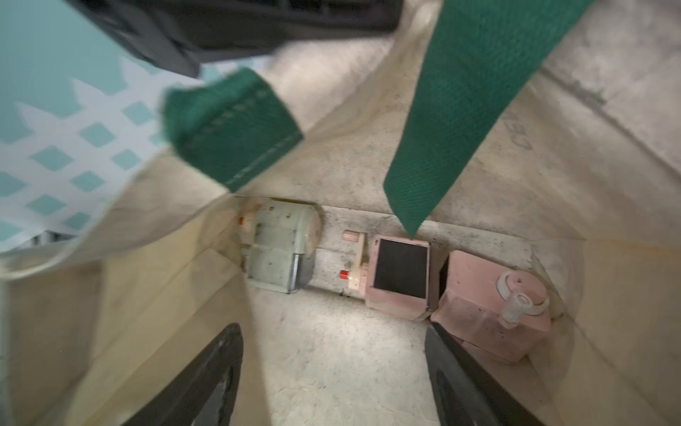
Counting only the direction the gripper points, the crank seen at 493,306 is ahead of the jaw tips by 77 millimetres.
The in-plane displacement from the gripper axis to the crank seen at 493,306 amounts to 126 millimetres to the right and 63 millimetres down.
